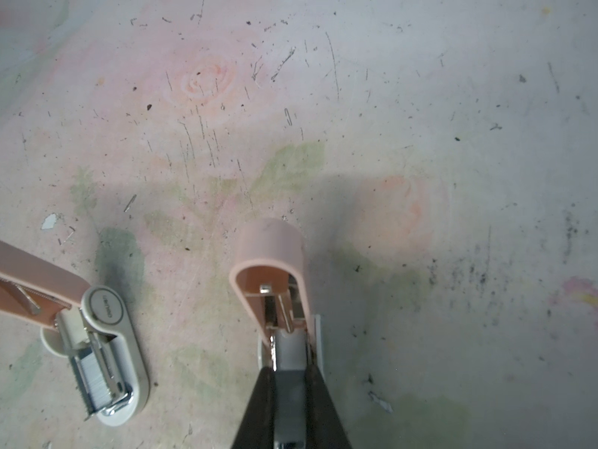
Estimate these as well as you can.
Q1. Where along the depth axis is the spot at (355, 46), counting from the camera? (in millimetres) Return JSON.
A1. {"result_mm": 170}

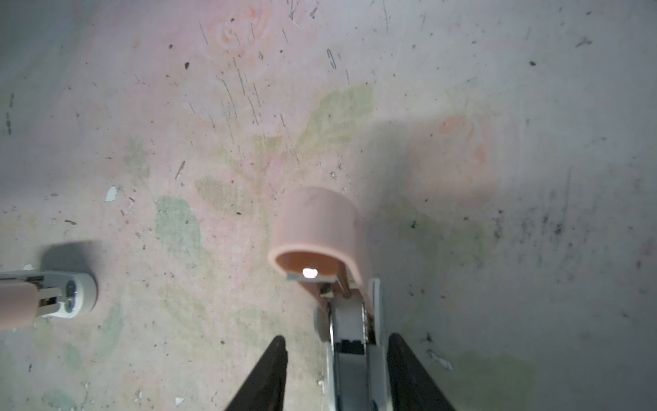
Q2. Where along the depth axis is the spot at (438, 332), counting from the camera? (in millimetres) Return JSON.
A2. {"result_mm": 107}

